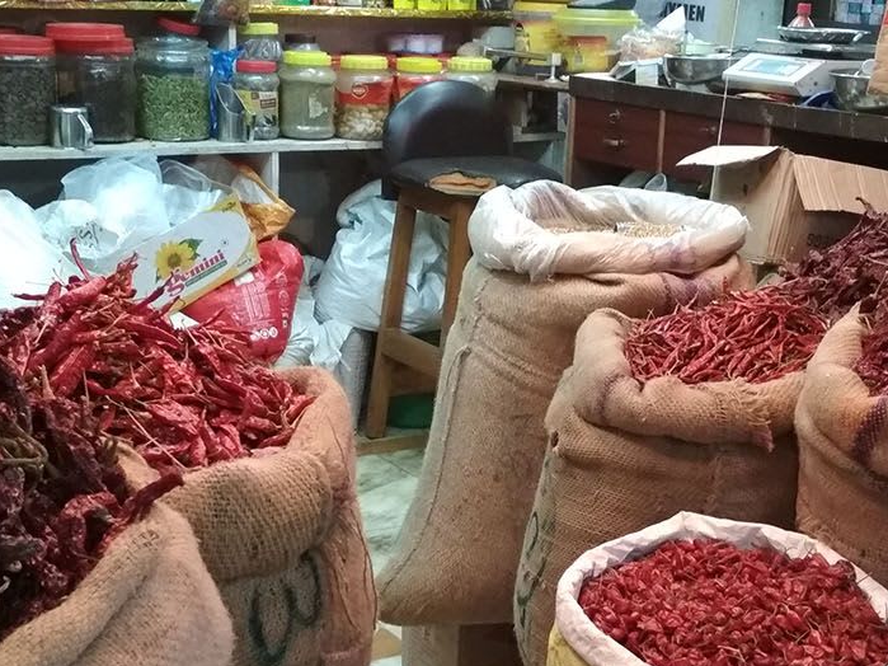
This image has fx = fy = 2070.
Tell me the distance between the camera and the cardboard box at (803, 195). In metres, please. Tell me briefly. Approximately 3.6 m.
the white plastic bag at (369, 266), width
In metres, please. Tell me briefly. Around 0.4 m across.
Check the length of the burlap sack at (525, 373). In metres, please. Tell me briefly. My estimate is 0.8 m.
